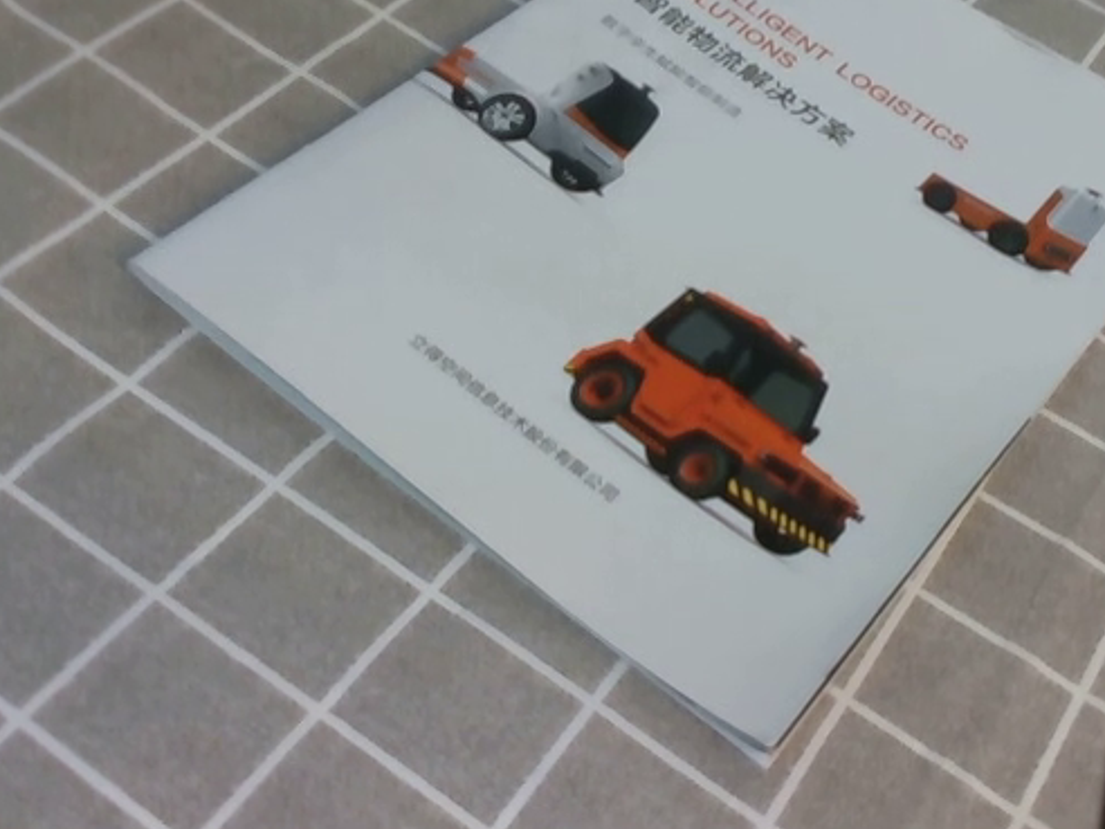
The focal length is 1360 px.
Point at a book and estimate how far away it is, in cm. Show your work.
Position in the image: (695, 284)
Endpoints: (468, 40), (999, 451)
Size in pixels = √((999 - 468)² + (451 - 40)²) = 671 px
Real size ≈ 21.6 cm
Depth = focal length × real size / size in pixels = 1360 × 21.6 / 671 = 43.8 cm
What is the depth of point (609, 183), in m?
0.426
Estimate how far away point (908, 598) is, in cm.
36.2
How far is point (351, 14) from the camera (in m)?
0.451
